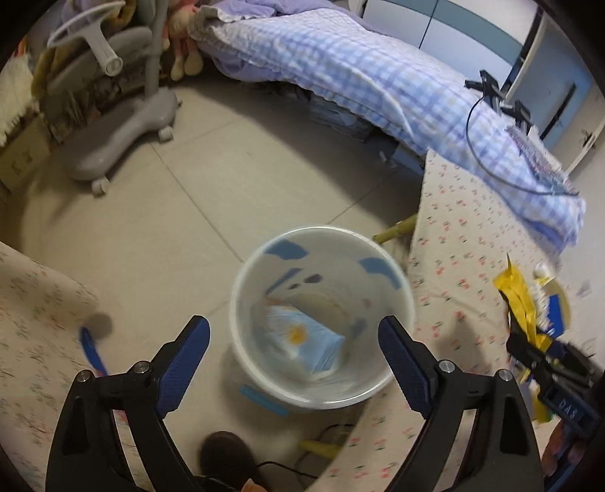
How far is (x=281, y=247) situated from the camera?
255mm

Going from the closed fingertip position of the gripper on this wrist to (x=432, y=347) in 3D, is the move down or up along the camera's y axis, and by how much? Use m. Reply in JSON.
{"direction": "down", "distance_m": 0.061}

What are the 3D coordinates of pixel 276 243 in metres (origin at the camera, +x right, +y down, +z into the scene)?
(-0.021, -0.013, 0.243)

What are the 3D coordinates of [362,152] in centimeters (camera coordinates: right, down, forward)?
(26.0, -40.6, 82.8)

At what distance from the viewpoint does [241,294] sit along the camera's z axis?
21.9 cm

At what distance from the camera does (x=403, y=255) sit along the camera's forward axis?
0.622m

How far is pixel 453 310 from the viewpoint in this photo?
21.9cm

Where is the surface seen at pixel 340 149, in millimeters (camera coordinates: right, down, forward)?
(171, -405, 812)

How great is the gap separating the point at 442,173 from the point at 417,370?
1.319ft

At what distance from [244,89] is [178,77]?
1.434 ft

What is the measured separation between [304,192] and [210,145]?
0.397 meters

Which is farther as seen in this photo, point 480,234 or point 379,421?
point 480,234

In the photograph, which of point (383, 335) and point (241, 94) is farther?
point (241, 94)

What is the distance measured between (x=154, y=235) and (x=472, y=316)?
0.698 m

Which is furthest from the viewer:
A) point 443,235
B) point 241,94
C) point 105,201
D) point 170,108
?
point 241,94

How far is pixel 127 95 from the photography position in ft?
2.618

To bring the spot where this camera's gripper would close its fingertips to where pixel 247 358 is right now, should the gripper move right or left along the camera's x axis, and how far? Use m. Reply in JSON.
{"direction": "left", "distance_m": 0.042}

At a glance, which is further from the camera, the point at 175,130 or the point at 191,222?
the point at 175,130

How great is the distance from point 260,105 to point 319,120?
29.4cm

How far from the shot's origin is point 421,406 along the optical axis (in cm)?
6.0

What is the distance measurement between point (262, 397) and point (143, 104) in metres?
1.121

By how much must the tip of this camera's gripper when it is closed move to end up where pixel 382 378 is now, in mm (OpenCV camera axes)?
(80, 78, 52)

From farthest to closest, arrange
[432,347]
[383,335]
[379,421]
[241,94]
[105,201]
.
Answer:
[241,94]
[105,201]
[432,347]
[379,421]
[383,335]

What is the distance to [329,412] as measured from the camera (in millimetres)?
424

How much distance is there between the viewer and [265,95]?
95.7 centimetres

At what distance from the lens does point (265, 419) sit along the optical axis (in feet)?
1.313

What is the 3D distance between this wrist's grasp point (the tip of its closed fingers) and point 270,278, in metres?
0.170
